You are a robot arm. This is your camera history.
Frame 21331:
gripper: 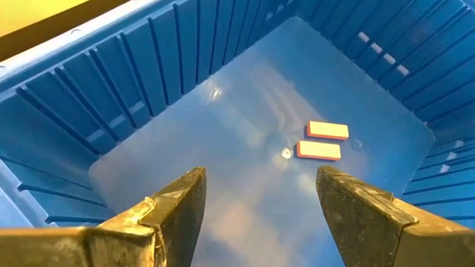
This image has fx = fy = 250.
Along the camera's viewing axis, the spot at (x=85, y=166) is 307 mm out.
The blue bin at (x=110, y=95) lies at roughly 255 mm from the camera.
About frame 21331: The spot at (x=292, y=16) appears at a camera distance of 447 mm.
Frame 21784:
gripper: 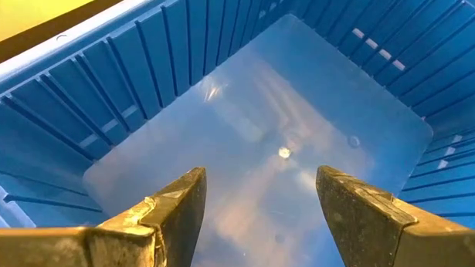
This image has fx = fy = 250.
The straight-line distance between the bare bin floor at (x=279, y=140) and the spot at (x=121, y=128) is 208 mm.
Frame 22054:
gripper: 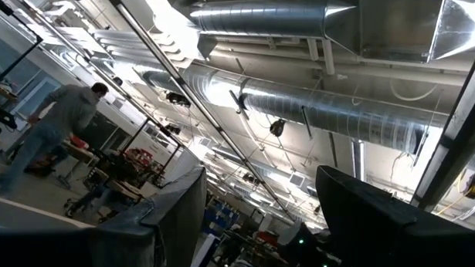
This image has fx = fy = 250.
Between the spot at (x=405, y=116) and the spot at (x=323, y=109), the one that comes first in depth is the spot at (x=405, y=116).
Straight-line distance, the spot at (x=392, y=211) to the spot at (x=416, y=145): 2554 mm.
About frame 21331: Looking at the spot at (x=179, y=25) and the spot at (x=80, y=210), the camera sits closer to the spot at (x=80, y=210).
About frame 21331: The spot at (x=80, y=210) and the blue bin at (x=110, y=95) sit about 113 mm from each other.
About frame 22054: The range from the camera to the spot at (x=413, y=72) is 2034 mm.
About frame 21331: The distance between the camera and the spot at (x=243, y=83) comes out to 385 mm.
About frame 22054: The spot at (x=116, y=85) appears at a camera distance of 4647 mm.
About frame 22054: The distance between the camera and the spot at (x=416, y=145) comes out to 2120 mm.
